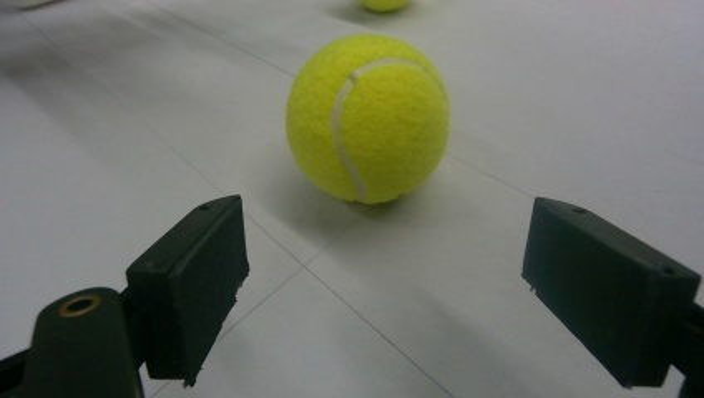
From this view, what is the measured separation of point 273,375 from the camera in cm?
11.8

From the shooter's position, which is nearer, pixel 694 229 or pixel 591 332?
pixel 591 332

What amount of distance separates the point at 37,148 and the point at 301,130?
0.177 meters

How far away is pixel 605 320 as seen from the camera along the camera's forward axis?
0.073 meters

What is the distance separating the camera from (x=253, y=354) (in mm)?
122

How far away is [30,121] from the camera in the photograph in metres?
0.222

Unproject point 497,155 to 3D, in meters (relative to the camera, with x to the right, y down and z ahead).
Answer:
(0.074, -0.023, 0.181)

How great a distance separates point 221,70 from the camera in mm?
251

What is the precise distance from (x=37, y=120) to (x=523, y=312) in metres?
0.288

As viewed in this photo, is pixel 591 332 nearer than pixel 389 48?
Yes

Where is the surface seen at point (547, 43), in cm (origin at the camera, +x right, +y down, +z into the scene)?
(14.0, -11.1, 25.4)

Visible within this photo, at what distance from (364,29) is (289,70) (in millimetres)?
79

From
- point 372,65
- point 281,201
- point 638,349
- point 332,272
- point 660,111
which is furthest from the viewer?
point 660,111

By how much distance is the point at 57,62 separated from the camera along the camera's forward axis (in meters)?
0.272

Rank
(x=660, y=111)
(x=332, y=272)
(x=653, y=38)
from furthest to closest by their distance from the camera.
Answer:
(x=653, y=38), (x=660, y=111), (x=332, y=272)

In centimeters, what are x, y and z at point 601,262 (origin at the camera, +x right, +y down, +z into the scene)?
(5.1, 1.3, 7.2)

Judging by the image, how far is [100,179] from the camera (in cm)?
18.4

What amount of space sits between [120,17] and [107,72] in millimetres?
103

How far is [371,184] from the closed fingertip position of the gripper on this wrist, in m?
0.025

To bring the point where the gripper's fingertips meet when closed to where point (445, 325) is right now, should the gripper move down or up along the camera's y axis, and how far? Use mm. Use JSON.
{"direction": "down", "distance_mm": 36}

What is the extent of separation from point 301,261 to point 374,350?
1.79 inches

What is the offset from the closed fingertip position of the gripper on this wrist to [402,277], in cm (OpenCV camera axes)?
(1.1, 2.2, 2.7)

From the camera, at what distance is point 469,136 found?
0.192 meters

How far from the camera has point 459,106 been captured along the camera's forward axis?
0.209 metres

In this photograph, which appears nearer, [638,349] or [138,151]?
[638,349]

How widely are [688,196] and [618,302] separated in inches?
5.23

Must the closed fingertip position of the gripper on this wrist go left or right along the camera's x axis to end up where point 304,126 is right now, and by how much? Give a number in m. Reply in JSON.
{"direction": "left", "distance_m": 0.025}
